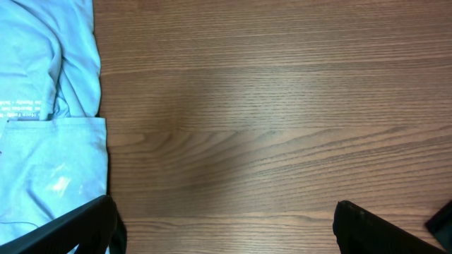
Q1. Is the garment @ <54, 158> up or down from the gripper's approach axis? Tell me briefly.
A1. Move the gripper down.

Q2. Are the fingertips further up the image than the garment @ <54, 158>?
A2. No.

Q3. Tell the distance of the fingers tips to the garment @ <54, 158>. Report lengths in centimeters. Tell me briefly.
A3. It measures 30.4cm.

